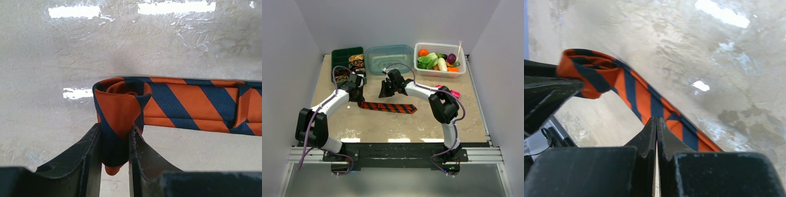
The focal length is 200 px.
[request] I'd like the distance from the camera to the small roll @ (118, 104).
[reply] 0.120m
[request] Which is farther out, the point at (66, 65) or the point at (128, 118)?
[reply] The point at (66, 65)
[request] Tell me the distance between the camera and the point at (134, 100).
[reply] 0.123m
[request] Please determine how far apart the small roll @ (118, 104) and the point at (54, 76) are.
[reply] 0.107m
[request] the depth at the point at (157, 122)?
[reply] 0.208m
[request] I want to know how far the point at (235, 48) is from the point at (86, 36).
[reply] 0.141m
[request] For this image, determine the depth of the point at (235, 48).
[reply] 0.191m
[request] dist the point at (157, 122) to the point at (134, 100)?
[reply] 0.092m
